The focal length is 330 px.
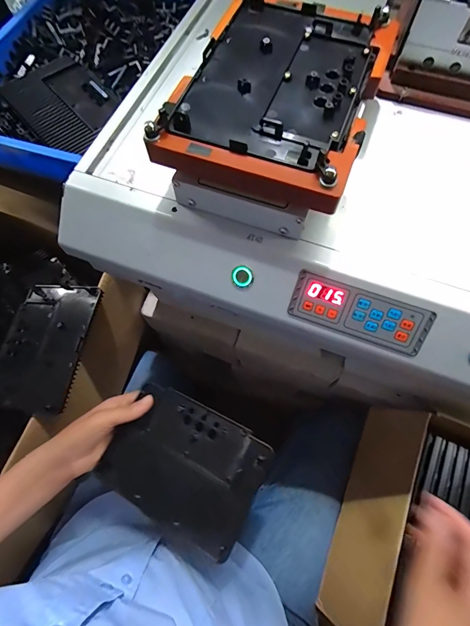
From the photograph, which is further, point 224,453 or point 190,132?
point 224,453

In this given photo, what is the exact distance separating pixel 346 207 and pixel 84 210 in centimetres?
25.2

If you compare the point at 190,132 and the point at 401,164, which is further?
the point at 401,164

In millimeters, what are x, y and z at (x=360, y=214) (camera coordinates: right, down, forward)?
(117, -92, 312)

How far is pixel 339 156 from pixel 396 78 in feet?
0.634

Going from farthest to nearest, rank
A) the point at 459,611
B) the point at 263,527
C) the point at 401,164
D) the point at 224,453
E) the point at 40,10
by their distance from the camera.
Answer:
1. the point at 40,10
2. the point at 263,527
3. the point at 224,453
4. the point at 401,164
5. the point at 459,611

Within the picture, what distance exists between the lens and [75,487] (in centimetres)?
55.7

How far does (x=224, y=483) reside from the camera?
38.7 cm

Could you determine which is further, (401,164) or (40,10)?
(40,10)

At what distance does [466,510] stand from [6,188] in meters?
0.935

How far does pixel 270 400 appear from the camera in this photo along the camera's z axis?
39.52 inches

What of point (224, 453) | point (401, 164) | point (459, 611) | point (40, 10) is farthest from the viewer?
point (40, 10)

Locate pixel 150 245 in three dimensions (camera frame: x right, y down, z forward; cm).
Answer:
(-8.2, -6.6, 32.4)

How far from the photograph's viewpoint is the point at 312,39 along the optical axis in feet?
1.009

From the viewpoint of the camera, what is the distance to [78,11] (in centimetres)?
60.1

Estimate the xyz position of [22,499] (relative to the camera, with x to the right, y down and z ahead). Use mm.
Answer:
(-240, 212, 379)

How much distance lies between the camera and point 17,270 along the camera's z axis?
0.644 metres

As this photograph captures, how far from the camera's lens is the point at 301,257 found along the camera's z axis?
0.294m

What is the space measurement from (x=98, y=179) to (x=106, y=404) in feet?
0.889

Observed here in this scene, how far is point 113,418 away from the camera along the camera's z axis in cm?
41.2

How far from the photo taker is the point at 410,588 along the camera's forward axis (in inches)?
11.22

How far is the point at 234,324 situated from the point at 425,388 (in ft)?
1.132

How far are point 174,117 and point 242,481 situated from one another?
14.61 inches
